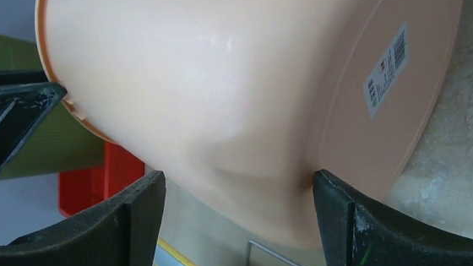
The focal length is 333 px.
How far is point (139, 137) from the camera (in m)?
0.197
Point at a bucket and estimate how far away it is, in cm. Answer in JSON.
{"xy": [244, 60], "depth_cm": 12.9}
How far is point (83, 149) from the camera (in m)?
0.611
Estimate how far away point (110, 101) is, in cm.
20.7
